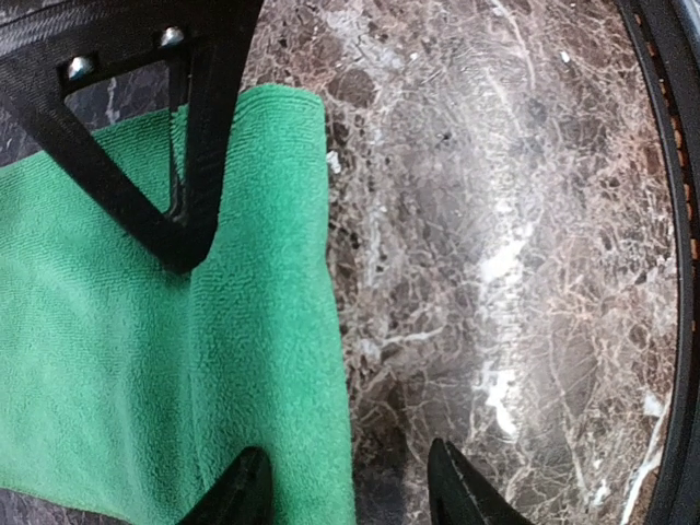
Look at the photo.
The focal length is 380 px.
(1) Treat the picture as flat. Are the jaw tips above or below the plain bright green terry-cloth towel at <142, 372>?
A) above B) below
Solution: B
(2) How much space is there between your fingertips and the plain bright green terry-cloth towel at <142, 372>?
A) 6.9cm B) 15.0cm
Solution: A
